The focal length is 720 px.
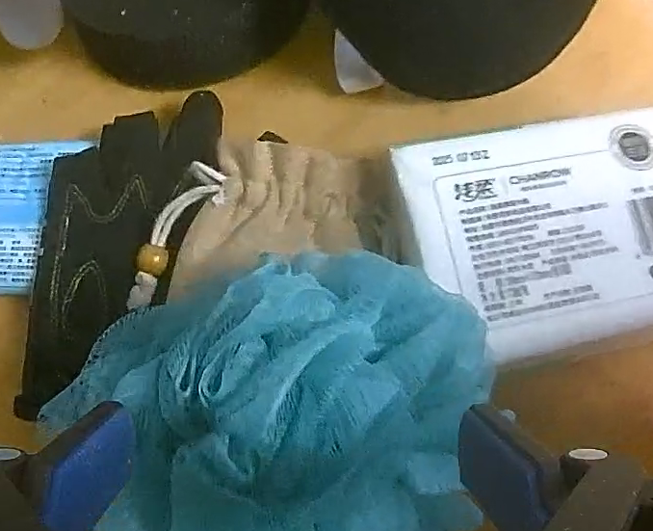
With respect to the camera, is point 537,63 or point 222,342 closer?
point 222,342

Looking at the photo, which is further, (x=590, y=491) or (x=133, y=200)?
(x=133, y=200)

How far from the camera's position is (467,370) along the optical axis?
0.200 meters

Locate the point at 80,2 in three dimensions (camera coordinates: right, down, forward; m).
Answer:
(-0.112, -0.120, 0.299)

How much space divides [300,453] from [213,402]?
24 mm

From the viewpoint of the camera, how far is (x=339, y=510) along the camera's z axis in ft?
0.561

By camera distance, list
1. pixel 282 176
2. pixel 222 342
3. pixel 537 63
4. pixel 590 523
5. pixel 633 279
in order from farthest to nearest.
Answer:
pixel 537 63, pixel 282 176, pixel 633 279, pixel 222 342, pixel 590 523

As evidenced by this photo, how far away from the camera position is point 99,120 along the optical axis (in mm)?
326

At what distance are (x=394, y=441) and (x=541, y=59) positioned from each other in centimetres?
20.6

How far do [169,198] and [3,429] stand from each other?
12.2 centimetres

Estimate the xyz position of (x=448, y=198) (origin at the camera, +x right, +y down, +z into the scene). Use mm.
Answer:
(44, -24, 255)

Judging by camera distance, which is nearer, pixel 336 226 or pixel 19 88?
pixel 336 226

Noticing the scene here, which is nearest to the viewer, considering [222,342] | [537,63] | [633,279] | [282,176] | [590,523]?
[590,523]

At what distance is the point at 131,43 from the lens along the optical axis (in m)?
0.297

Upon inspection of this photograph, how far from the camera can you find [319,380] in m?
0.162

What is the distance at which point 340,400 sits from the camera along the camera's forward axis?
16.4cm

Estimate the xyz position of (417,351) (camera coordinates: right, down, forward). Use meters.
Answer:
(0.024, 0.022, 0.185)

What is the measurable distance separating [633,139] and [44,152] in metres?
0.253

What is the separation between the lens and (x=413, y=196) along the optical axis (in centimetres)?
25.7

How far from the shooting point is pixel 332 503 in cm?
16.9

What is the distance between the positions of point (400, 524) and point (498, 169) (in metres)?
0.135

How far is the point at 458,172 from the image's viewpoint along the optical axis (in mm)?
258

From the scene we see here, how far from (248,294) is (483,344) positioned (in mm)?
78
